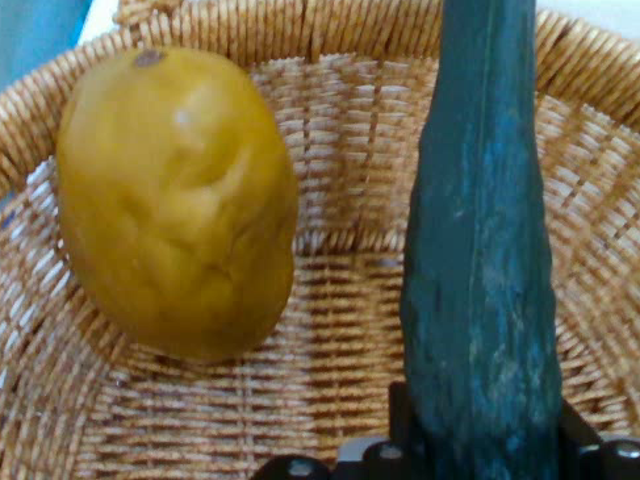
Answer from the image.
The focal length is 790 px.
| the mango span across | 0.062 m |
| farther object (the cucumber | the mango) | the mango |
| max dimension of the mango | 0.087 m |
